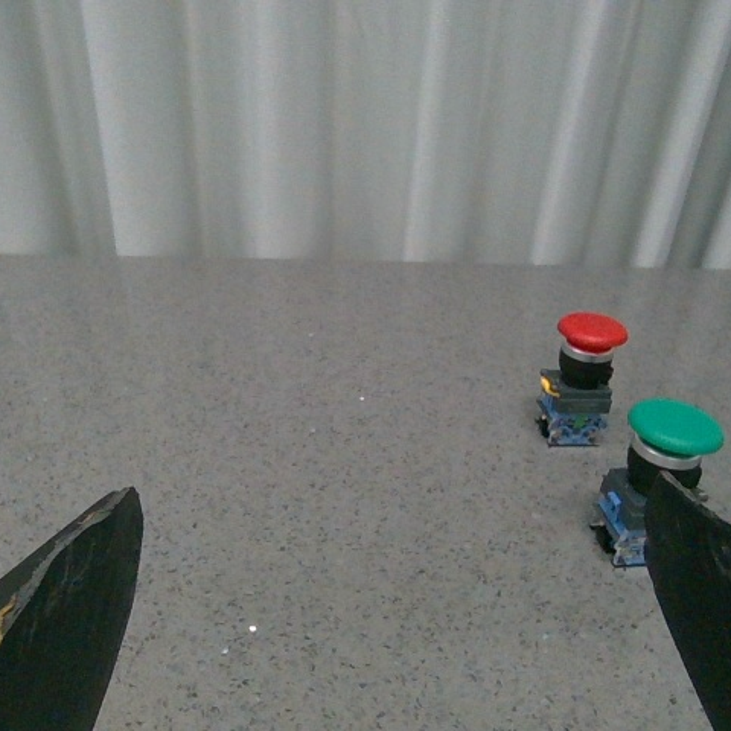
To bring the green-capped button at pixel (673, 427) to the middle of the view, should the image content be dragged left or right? Left
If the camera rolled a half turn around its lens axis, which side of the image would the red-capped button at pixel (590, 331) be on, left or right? Left
